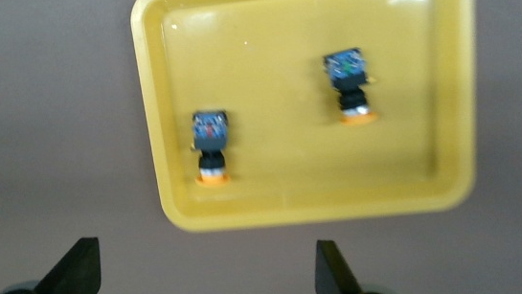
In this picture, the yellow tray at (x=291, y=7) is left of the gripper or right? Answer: My answer: right.
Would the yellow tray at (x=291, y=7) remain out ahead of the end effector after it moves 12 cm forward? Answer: yep
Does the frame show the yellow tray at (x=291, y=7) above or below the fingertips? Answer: The yellow tray at (x=291, y=7) appears above the fingertips in the frame.
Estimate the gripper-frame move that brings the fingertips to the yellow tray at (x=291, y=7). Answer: Move the gripper 7.1 cm to the right, 14.4 cm up and 24.1 cm forward.
